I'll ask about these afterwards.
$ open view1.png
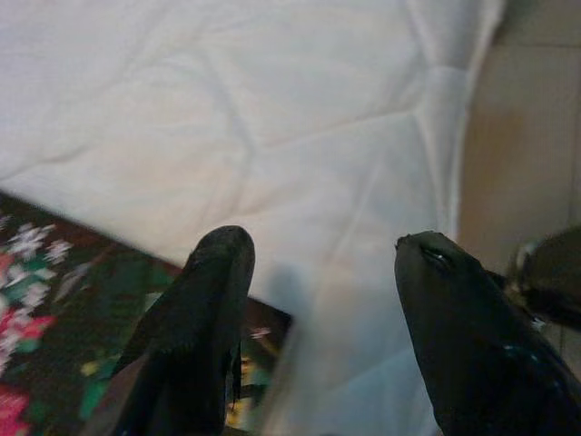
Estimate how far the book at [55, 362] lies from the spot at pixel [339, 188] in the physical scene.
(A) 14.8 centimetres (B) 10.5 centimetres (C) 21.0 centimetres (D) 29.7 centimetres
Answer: (A)
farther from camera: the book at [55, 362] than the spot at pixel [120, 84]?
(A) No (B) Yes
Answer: (A)
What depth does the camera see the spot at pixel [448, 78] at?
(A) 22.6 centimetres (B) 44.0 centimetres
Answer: (A)
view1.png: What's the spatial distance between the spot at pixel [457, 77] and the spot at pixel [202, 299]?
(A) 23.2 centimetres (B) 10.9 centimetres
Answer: (A)
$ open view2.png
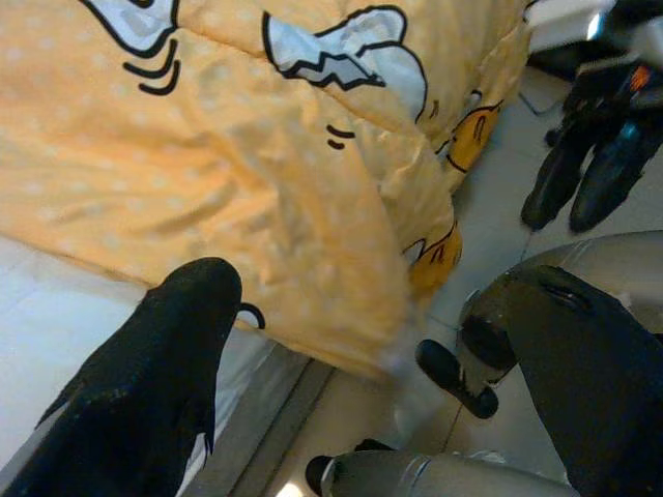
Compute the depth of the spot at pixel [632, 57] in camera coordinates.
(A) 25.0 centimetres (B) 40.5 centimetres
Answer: (A)
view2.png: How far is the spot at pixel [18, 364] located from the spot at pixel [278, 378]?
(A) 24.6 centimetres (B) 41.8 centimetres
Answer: (A)
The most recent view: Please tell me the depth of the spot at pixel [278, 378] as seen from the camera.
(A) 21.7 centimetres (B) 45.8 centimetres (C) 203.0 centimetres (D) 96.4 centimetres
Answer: (B)
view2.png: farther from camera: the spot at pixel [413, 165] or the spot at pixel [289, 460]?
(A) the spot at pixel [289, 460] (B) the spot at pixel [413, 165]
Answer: (A)
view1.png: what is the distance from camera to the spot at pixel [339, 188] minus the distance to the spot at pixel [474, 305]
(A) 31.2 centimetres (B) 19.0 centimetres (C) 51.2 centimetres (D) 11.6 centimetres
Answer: (D)
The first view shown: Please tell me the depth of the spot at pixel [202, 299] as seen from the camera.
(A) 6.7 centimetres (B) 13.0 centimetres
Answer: (A)
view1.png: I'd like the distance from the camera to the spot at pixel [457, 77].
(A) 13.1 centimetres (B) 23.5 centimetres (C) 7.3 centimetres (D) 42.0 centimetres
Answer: (B)
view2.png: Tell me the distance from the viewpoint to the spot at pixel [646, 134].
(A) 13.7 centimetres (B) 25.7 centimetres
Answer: (B)
